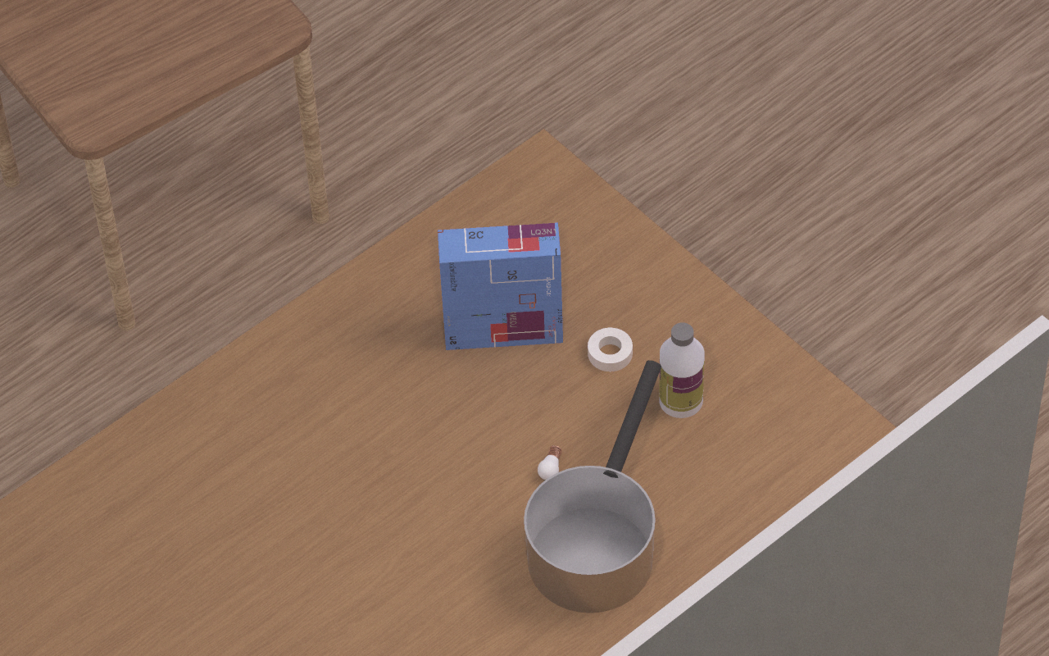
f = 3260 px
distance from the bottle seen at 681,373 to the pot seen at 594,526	0.8ft.
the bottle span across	0.2ft.
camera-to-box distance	14.4ft.
